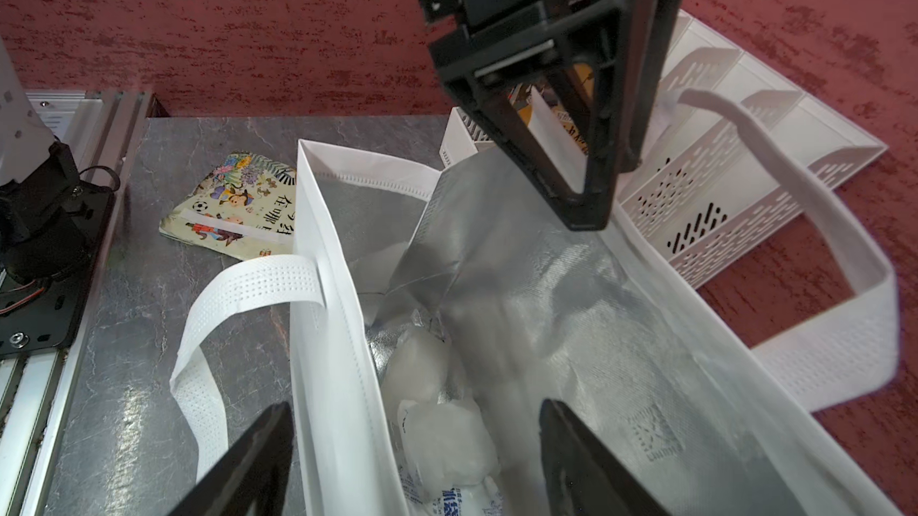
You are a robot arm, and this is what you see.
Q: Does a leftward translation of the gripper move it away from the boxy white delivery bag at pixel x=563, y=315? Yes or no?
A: yes
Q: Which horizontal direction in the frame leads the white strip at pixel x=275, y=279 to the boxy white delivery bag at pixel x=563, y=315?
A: right
